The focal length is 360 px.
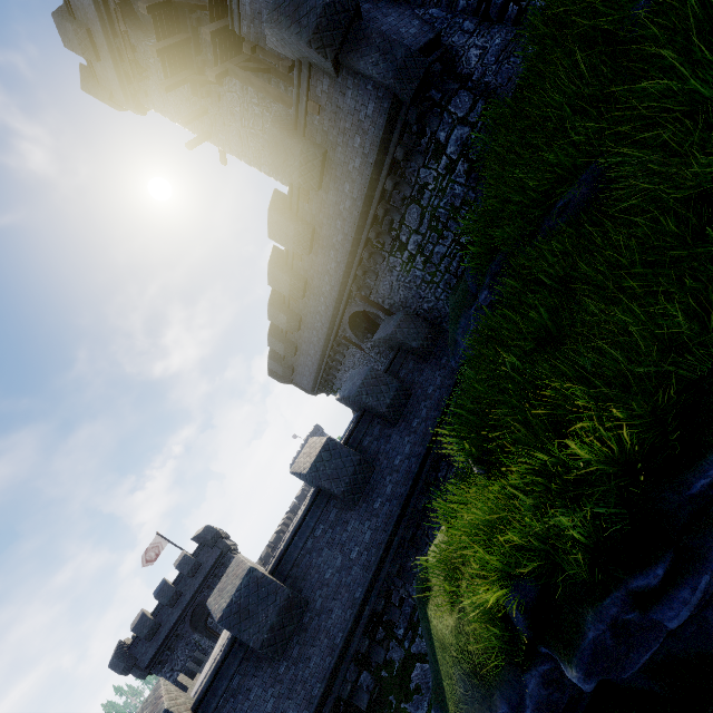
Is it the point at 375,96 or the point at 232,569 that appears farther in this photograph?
the point at 232,569

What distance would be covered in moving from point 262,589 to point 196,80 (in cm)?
2020

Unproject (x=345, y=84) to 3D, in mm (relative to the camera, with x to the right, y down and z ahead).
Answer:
(-269, -6930, 9070)

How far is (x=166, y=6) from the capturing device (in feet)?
44.3

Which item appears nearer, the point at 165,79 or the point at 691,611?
the point at 691,611

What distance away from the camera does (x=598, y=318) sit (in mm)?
4547

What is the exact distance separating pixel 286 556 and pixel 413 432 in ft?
18.0

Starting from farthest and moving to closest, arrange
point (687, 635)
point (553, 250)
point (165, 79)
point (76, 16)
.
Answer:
point (76, 16) → point (165, 79) → point (553, 250) → point (687, 635)

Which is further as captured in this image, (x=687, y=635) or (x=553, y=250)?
(x=553, y=250)

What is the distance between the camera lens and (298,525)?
33.9 feet

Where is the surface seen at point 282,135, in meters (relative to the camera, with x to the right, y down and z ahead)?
(-2.18, -6.51, 10.50)

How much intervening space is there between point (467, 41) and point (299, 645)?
52.7 feet

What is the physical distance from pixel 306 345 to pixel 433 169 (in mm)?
12621

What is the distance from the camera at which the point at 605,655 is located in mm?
3623

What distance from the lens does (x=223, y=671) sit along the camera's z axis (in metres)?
8.56

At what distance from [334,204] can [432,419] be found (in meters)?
8.21

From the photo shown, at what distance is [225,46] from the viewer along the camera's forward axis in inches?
543

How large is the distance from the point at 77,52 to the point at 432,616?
90.7ft

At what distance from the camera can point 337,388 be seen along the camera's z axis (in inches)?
955

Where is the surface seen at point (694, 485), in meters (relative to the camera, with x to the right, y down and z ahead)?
(3.23, 1.23, 3.40)

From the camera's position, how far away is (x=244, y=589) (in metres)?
8.92

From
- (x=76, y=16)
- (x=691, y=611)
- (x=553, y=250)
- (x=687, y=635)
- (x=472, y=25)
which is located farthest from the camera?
(x=76, y=16)

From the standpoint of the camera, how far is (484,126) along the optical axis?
8930 millimetres
